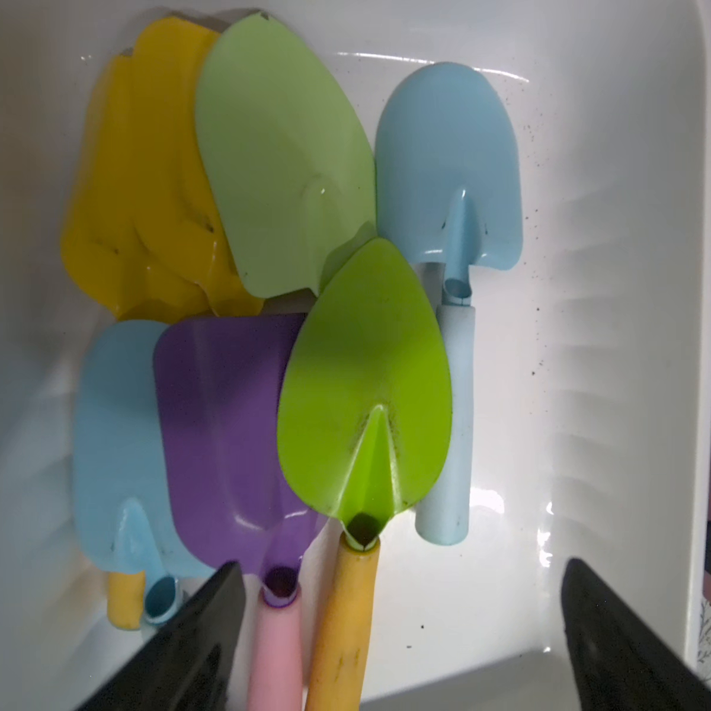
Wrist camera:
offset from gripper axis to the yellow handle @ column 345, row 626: Left 2.2 centimetres, down 7.4 centimetres.
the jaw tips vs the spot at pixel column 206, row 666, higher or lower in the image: Higher.
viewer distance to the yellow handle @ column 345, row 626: 15.9 centimetres.
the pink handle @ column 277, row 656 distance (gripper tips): 9.8 centimetres.
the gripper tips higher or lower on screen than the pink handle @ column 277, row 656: Higher.
